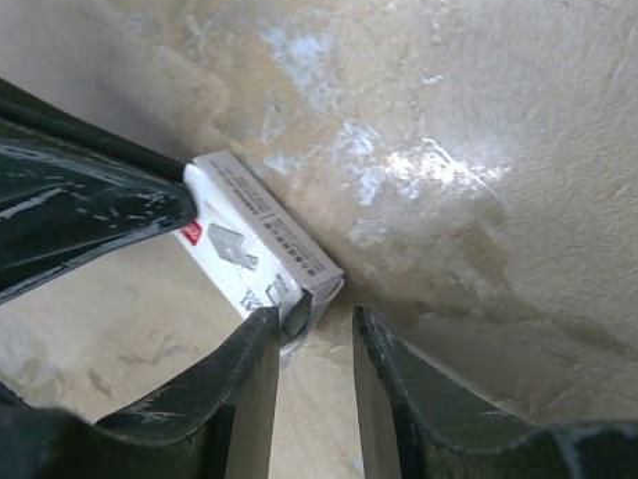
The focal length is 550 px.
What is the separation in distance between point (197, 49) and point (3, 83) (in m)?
0.057

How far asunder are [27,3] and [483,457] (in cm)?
24.6

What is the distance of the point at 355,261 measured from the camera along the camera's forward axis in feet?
0.500

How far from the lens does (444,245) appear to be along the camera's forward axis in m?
0.132

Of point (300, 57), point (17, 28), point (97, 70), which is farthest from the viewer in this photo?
point (17, 28)

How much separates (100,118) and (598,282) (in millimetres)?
183

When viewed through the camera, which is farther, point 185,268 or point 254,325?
point 185,268

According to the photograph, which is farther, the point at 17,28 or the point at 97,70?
the point at 17,28

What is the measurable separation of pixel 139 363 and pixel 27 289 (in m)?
0.108

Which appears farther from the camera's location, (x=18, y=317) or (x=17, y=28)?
(x=18, y=317)

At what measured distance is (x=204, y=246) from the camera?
0.557 ft

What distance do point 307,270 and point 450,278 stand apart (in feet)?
0.127

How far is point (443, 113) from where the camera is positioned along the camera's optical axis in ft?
0.400

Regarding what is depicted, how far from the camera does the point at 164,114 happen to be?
186 millimetres

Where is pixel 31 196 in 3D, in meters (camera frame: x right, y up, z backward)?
(-0.081, 0.012, -0.153)

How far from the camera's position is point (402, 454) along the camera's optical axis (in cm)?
6.6

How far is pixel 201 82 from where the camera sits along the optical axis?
0.169 meters

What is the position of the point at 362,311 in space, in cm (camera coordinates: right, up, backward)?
(1.1, -1.8, -13.9)

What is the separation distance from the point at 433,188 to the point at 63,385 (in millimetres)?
306

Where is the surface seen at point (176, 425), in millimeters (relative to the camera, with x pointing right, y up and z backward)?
(-18, -24, -70)

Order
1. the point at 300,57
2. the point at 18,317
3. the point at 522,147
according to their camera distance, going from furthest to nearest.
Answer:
the point at 18,317, the point at 300,57, the point at 522,147

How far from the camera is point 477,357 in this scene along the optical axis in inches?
5.38

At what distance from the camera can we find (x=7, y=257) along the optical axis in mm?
165
